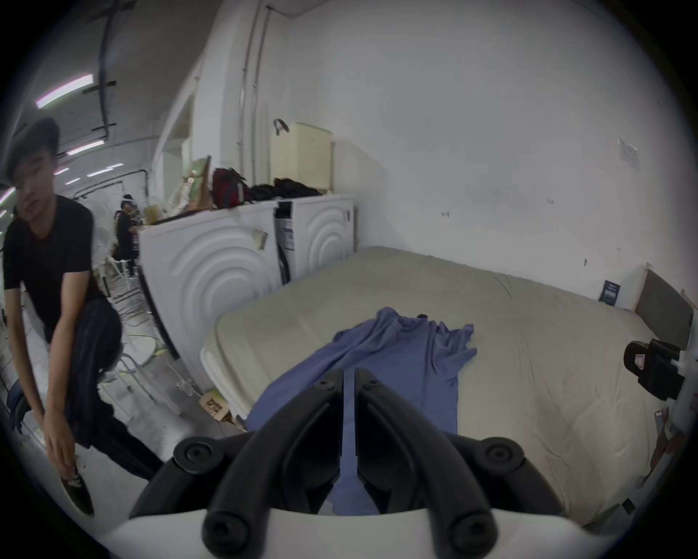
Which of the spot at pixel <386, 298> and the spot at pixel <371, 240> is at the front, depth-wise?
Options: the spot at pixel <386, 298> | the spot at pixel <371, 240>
the spot at pixel <386, 298>
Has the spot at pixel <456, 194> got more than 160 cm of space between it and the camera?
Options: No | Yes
No
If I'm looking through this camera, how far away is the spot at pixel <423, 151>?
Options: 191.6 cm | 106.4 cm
106.4 cm
